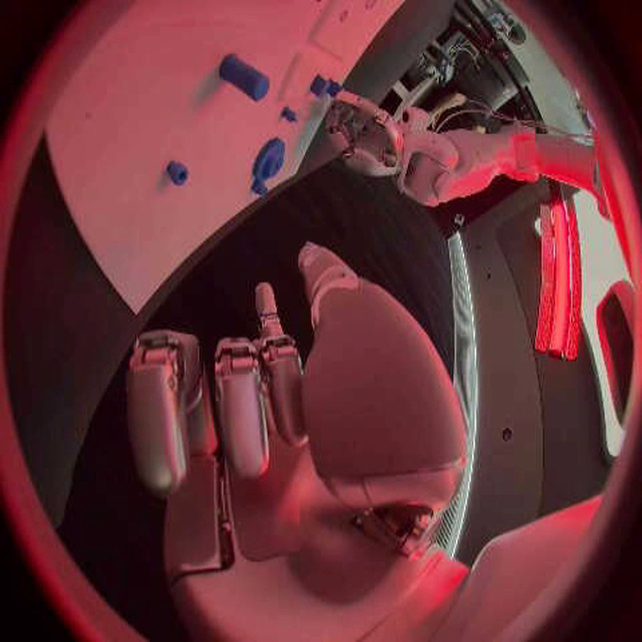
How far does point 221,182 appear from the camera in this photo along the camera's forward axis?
17.9 cm

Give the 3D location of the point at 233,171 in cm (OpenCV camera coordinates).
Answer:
(-10.4, -15.0, 18.5)

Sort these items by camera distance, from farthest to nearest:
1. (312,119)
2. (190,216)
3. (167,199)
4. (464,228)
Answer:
(464,228) > (312,119) > (190,216) > (167,199)

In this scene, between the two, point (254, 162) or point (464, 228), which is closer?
point (254, 162)

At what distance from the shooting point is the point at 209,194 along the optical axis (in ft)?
0.570

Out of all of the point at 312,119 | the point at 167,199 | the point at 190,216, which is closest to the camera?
the point at 167,199

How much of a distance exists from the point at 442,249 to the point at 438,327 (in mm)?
962

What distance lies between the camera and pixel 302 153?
325mm

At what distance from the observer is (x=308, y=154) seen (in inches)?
14.01

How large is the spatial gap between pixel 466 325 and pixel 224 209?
2.228 m

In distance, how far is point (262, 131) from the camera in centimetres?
17.3

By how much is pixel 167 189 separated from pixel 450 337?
6.930 ft

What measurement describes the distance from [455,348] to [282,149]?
2.095 metres

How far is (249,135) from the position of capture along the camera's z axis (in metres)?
0.160

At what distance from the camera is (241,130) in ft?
0.468

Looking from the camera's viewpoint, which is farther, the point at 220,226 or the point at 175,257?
the point at 220,226

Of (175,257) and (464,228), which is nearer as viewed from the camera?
(175,257)

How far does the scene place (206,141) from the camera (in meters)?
0.116

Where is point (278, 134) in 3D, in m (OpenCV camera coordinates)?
(-0.054, -0.214, 0.205)

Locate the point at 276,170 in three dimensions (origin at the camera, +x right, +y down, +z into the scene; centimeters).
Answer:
(-6.2, -18.7, 24.1)

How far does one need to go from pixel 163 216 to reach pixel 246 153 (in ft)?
0.388

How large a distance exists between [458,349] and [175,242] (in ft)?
7.161

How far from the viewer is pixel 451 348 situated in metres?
1.557
